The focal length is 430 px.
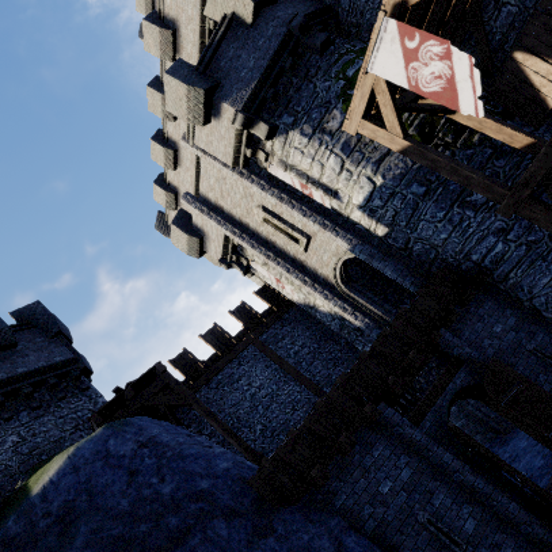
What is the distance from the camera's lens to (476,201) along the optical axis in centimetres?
1375

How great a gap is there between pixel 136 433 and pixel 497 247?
11.1 metres

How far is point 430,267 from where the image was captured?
14.9 meters

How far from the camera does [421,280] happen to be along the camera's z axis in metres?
14.8

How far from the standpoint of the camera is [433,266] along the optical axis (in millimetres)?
14801

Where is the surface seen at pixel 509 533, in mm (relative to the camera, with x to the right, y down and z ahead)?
(4731, 5321, 9012)

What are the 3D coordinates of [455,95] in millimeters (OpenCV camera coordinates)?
(3638, -3675, 10403)

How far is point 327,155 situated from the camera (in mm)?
15368

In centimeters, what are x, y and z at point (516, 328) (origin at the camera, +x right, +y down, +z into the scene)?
(650, 157, 1296)

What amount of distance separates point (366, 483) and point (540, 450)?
6248 millimetres

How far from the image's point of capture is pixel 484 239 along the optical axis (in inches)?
534

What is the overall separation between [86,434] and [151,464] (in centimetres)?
561

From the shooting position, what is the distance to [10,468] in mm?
10823

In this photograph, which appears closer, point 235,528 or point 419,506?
point 235,528

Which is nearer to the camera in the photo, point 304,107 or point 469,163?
point 469,163

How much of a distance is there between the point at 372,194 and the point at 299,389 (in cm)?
832

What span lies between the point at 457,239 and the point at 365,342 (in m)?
6.16

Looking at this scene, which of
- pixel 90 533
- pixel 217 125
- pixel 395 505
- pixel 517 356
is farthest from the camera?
pixel 217 125

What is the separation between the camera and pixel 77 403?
14119 mm

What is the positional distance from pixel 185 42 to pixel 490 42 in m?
13.0

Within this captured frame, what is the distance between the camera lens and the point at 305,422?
9.75 m

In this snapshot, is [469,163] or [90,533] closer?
[90,533]

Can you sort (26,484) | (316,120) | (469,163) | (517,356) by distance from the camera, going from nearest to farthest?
(26,484) → (517,356) → (469,163) → (316,120)
